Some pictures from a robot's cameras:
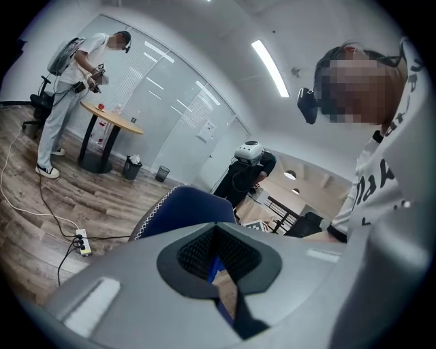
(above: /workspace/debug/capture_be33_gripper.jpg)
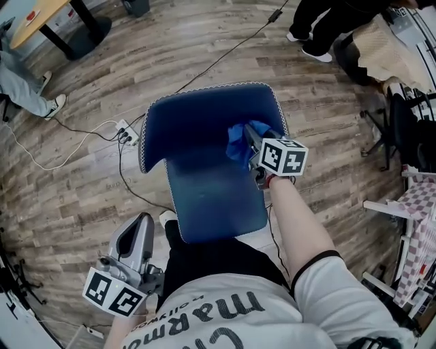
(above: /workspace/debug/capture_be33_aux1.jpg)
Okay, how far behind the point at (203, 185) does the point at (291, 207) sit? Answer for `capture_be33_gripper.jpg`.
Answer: 9.4 ft
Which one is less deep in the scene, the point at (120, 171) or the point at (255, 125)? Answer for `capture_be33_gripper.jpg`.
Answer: the point at (120, 171)
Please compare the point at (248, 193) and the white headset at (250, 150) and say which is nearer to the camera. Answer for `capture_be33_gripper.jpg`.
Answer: the white headset at (250, 150)
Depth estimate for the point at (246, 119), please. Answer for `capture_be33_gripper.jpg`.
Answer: 9.4 ft
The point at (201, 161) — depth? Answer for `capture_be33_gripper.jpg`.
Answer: 8.8 ft
